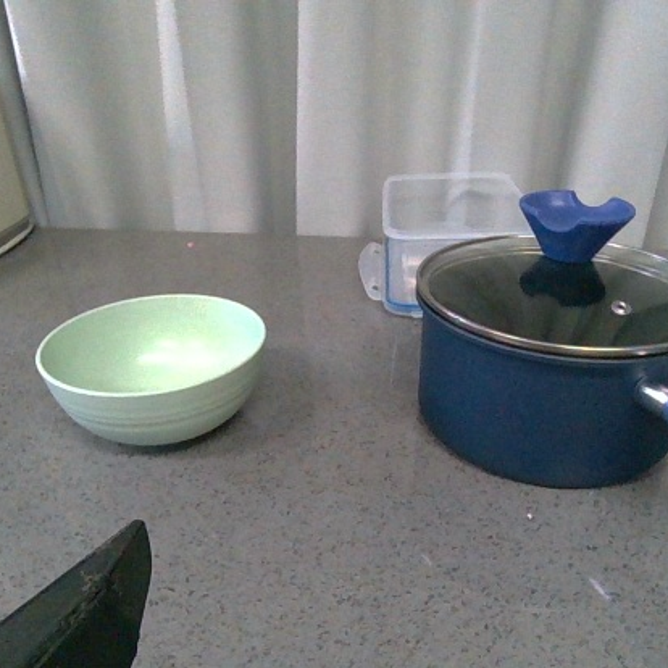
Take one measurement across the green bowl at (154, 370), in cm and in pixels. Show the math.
Real size ~ 12.2 cm
Edge pixels: (39, 370), (258, 370)
Size in the image = 258 - 39 = 219 px
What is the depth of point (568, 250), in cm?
34.5
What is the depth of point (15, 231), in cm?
72.4
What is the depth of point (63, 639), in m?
0.074
